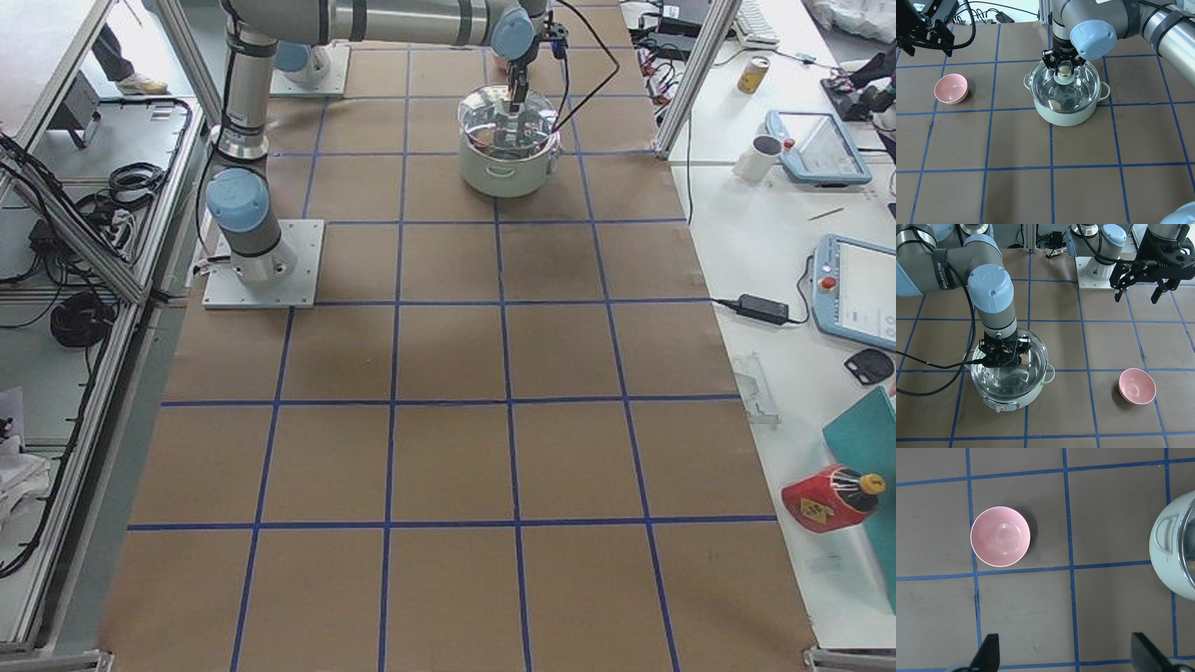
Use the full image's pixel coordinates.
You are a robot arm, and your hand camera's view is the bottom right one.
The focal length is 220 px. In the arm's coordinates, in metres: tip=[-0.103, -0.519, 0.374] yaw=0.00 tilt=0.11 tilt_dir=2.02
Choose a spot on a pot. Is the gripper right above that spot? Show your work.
Pot: at (1171, 555)
Spot straight below the gripper: (1059, 583)
Gap right in the picture: about 0.213 m
Gap up in the picture: about 0.063 m
Picture right, in the arm's axes = (cos(yaw), sin(yaw)) = (cos(0.00), sin(0.00)) = (1.000, 0.000)
Picture up, in the arm's axes = (-sin(yaw), cos(yaw)) = (0.000, 1.000)
Move = gap right * picture right + gap up * picture up = 0.213 * (1.000, 0.000) + 0.063 * (0.000, 1.000) = (0.213, 0.063) m
Goal = tip + move = (-0.103, -0.519) + (0.213, 0.063) = (0.110, -0.456) m
Length of the move = sqrt(0.213^2 + 0.063^2) = 0.222 m
Lined up (within 0.02 m)? 0.222 >= 0.02, so no
